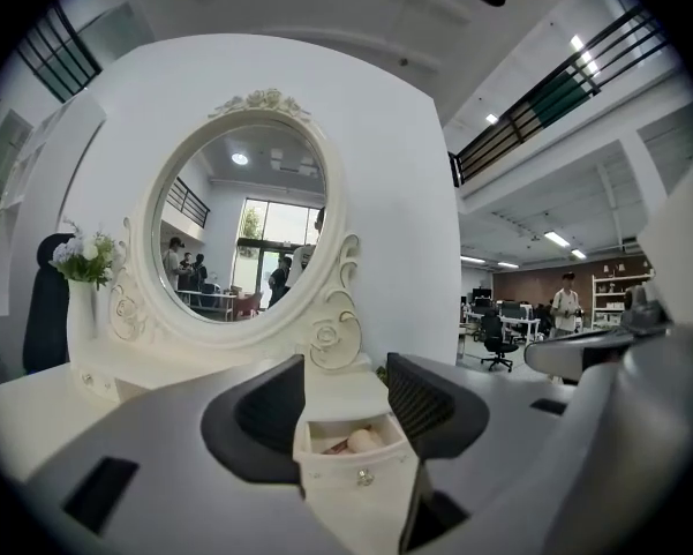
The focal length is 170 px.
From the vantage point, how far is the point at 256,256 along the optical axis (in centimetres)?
37.8

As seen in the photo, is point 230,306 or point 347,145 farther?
point 347,145

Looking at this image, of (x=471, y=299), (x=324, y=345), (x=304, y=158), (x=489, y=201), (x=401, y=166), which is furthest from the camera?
(x=471, y=299)

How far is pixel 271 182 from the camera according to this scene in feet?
1.32

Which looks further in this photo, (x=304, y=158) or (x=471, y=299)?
(x=471, y=299)

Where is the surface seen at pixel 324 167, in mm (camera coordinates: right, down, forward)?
(-54, -269, 382)

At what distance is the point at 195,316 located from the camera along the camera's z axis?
1.051ft

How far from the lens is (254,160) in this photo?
1.285 ft

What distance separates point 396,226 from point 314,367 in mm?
415

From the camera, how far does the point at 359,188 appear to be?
0.45 metres

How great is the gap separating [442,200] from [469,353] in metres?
4.46

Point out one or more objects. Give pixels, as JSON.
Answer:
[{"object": "drawer", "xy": [353, 454]}]

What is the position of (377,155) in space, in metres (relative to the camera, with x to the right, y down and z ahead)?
(0.098, -0.383, 0.472)

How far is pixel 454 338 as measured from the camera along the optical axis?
489 mm

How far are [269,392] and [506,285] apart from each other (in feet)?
23.00

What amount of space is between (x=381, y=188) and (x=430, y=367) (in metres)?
0.50

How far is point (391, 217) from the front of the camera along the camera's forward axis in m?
0.47

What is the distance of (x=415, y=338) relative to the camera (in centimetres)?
45.9
